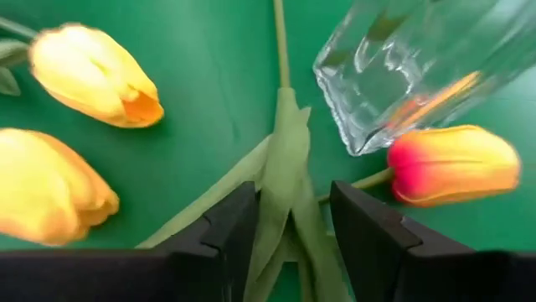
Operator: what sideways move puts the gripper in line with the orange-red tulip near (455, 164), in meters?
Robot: 0.056 meters right
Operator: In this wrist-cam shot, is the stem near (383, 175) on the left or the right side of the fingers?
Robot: right
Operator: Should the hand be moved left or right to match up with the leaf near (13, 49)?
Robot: left
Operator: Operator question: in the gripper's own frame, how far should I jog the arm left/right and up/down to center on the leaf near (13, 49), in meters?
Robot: 0.117 meters left; 0.055 meters up
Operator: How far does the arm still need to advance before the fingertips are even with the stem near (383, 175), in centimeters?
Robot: 0.8 centimeters
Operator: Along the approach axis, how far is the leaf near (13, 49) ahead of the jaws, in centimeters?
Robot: 2.5 centimeters
